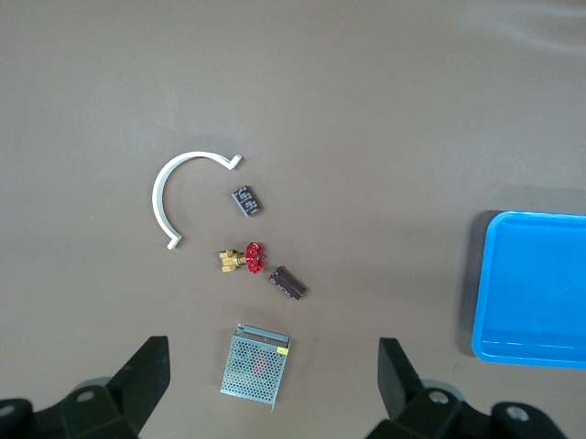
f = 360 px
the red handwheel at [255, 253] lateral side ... left
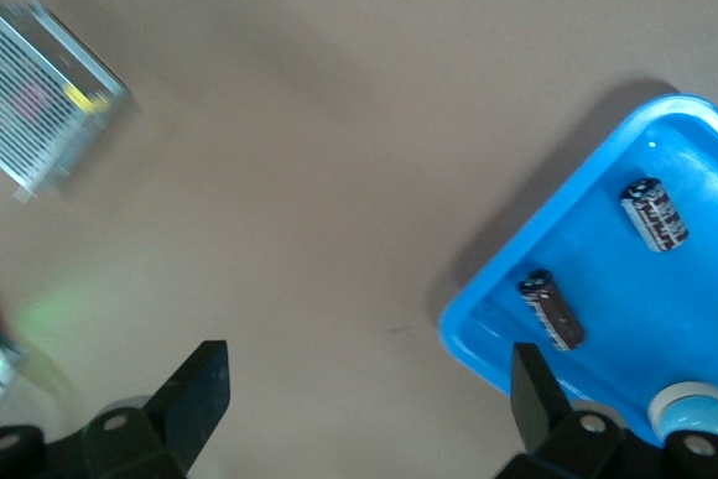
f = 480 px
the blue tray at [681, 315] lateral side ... right
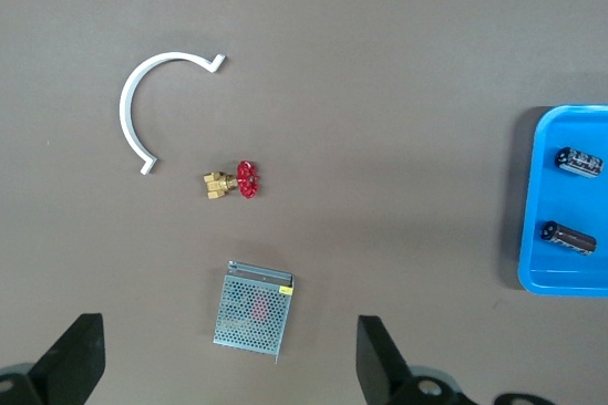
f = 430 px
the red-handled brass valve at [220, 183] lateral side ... left
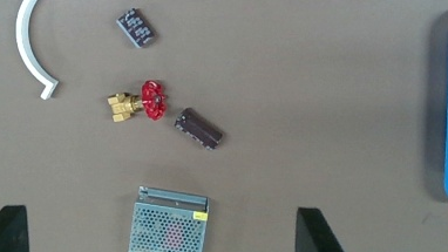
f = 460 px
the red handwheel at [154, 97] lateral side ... left
